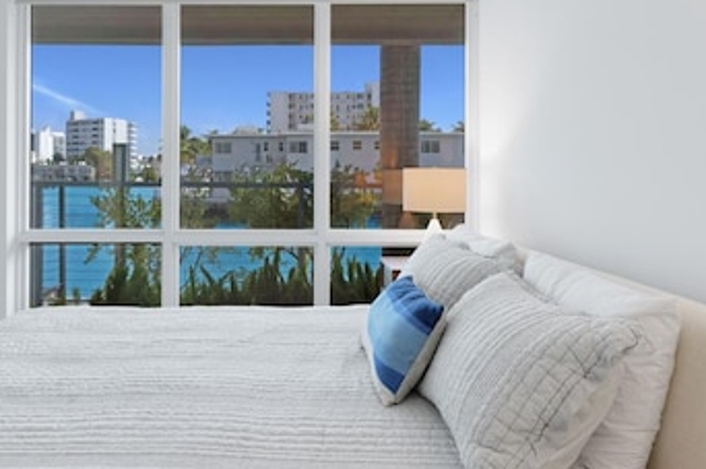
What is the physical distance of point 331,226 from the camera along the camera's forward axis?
4.10 meters

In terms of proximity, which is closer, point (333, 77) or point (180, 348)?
point (180, 348)

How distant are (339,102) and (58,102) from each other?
5.33 feet

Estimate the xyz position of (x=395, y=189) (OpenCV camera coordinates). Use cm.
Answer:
(23, -27, 409)

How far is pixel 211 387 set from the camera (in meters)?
1.83

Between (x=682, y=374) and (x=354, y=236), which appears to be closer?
(x=682, y=374)

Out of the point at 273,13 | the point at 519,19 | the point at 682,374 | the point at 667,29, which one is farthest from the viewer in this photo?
the point at 273,13

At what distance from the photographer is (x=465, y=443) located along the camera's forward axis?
56.2 inches

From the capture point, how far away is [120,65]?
3.91 m

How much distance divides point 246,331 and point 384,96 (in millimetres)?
2041

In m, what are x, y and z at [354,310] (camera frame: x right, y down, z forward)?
(0.00, 0.29, 2.81)

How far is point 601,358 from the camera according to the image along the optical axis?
136 centimetres

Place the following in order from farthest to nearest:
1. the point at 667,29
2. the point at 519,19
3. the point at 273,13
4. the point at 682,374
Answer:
the point at 273,13 → the point at 519,19 → the point at 667,29 → the point at 682,374

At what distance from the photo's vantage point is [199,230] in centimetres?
402

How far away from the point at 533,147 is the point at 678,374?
165 centimetres

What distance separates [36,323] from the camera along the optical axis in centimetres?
243

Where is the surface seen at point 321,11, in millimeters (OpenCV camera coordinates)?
(-182, -1254, 3892)

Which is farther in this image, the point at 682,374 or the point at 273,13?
the point at 273,13

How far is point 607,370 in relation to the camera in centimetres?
137

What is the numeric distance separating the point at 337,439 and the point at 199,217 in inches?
105

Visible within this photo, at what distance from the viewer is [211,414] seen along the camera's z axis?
5.41 ft

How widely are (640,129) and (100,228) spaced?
298cm

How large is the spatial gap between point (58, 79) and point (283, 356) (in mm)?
2617
